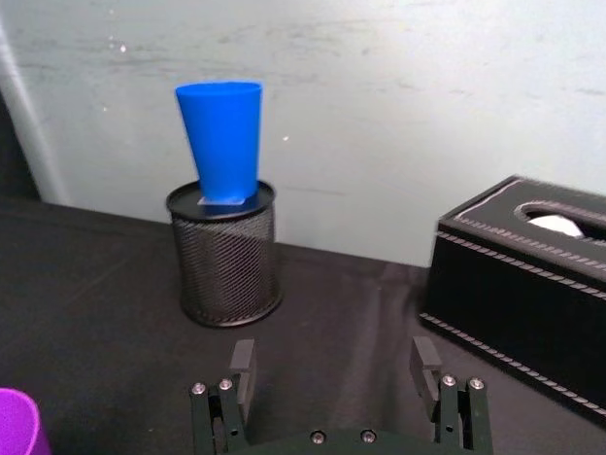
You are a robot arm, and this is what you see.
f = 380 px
Question: what depth is pixel (304, 176) at
Measure in centimetres.
Answer: 67.7

Question: what depth is pixel (16, 44) at
Measure in centimetres.
Answer: 79.2

Question: what depth is pixel (593, 416) at
Measure in centimetres.
Answer: 22.4

